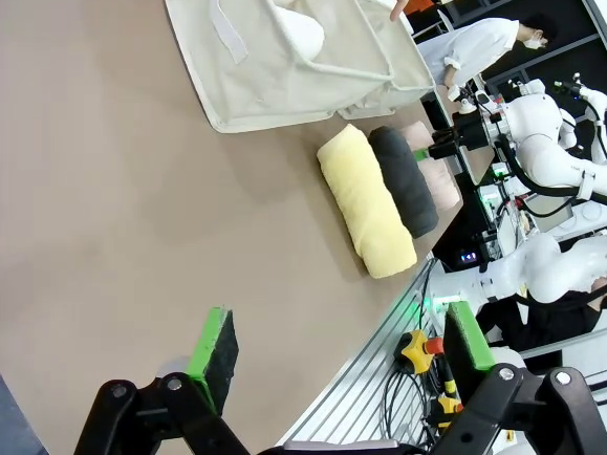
Question: Is the yellow towel at (350, 169) broader than 5 centimeters?
a. No
b. Yes
Answer: b

Question: To be horizontally centred in the wrist-camera photo, does the dark grey towel at (404, 179) need to move right or left?
a. left
b. right
Answer: a

